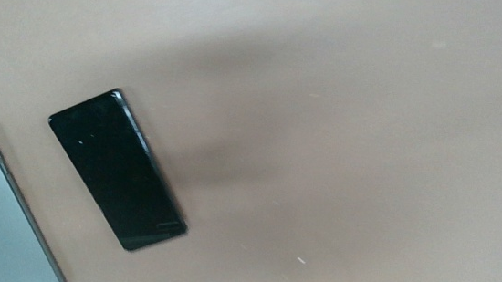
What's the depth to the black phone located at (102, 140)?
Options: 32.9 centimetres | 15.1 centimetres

32.9 centimetres

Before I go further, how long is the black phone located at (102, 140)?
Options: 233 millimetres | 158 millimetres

158 millimetres

